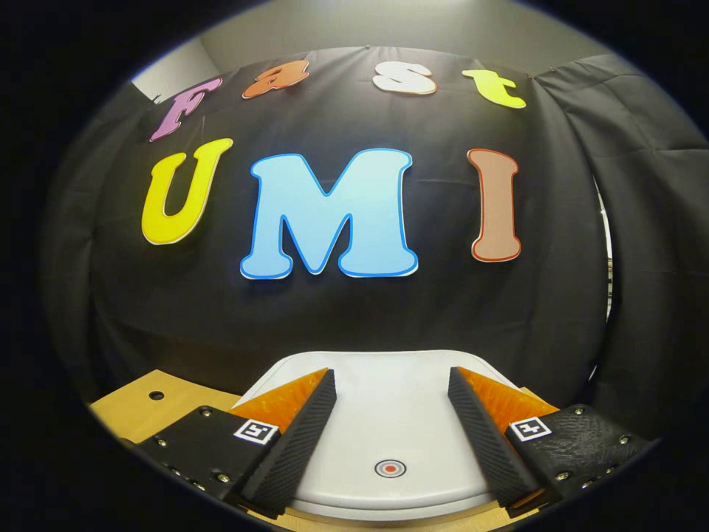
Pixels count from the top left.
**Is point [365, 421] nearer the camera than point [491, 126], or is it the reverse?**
Point [365, 421].

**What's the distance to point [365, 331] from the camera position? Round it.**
46 centimeters.

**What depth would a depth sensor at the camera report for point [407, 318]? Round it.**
46 centimeters.

